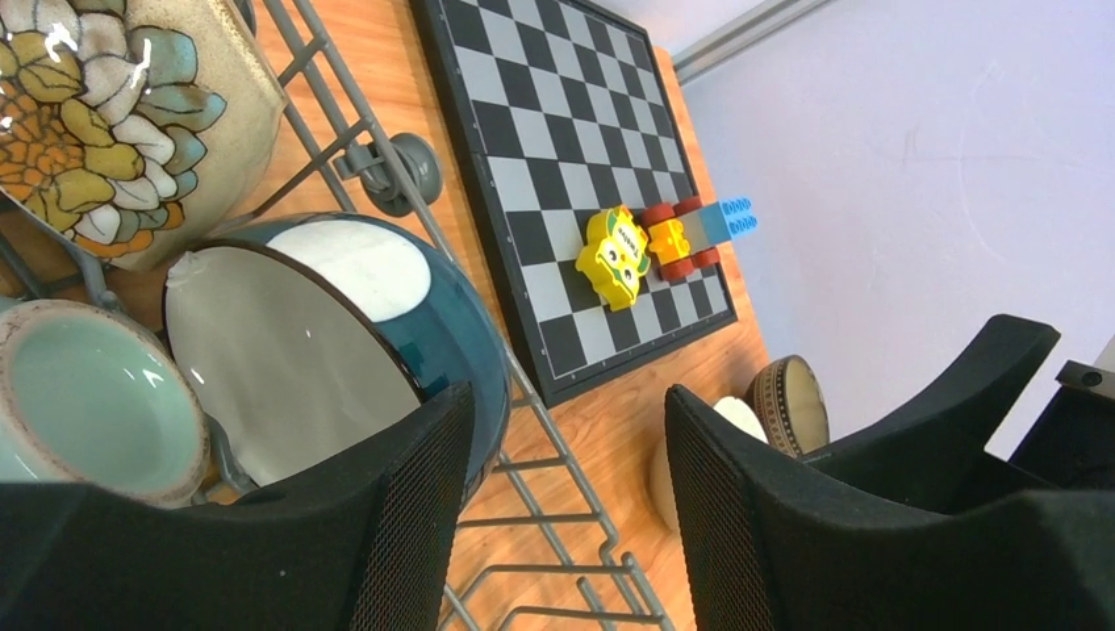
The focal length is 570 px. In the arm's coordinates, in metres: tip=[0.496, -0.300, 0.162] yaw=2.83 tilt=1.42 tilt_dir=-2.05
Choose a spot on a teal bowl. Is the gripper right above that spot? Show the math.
Teal bowl: at (454, 345)
Spot straight below the gripper: (493, 413)
Gap right in the picture ≈ -0.022 m
Gap up in the picture ≈ 0.012 m
Picture right, in the arm's axes = (cos(yaw), sin(yaw)) = (cos(2.83), sin(2.83)) = (-0.952, 0.307)
Picture up, in the arm's axes = (-sin(yaw), cos(yaw)) = (-0.307, -0.952)
Move = gap right × picture right + gap up × picture up = -0.022 × (-0.952, 0.307) + 0.012 × (-0.307, -0.952) = (0.017, -0.018) m
Target = tip + move = (0.496, -0.300) + (0.017, -0.018) = (0.513, -0.318) m
Distance to move = √(0.017² + (-0.018)²) = 0.025 m
Lined up (within 0.02 m)? 0.025 ≥ 0.02, so no
